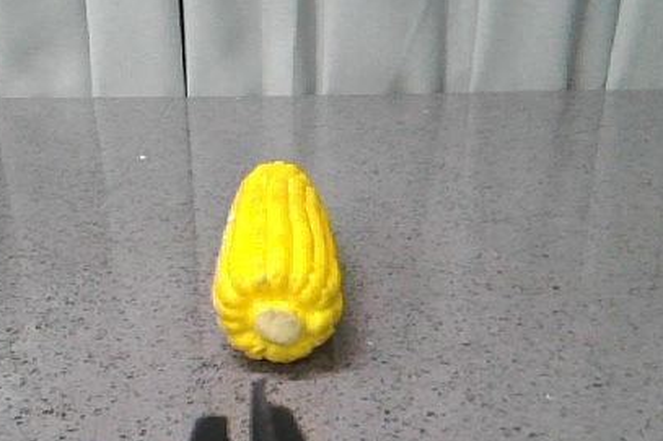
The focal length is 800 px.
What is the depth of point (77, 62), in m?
0.772
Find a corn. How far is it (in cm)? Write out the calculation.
Position in the image: (277, 272)
Opposite edges: (217, 266), (337, 258)
Size in the image = sqrt((337 - 217)^2 + (266 - 258)^2) = 120 px
True size ≈ 4.8 cm
Depth = focal length * true size / size in the image = 800 * 4.8 / 120 = 32.0 cm
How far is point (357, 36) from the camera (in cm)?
73.6
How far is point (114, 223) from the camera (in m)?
0.465
